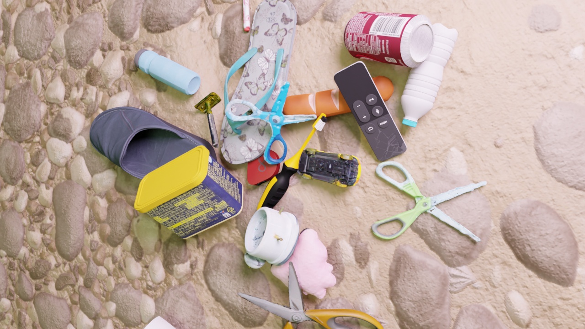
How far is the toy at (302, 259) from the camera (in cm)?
63.8
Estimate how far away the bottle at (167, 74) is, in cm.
71.5
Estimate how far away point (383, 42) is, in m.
0.52
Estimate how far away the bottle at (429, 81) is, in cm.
56.8
